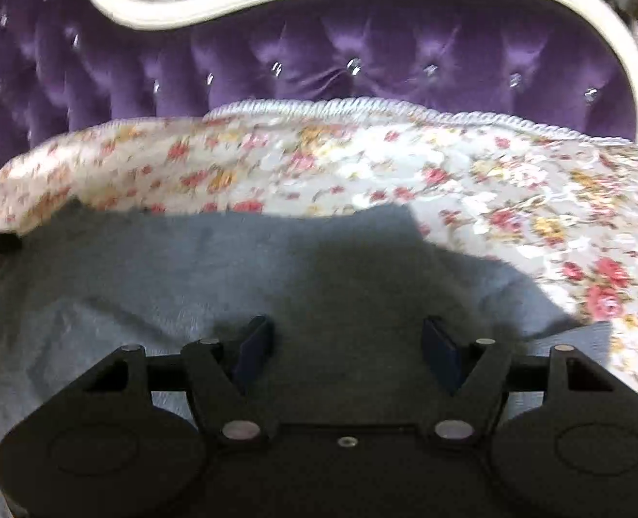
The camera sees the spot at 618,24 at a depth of 0.25 metres.
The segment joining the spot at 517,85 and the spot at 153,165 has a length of 0.40 metres.
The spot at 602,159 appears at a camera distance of 0.26 metres.
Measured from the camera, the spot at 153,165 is 0.33 metres away.
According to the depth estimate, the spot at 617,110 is 0.30 metres from the camera.
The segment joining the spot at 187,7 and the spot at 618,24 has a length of 0.57 metres.
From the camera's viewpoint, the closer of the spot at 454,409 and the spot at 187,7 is the spot at 454,409.
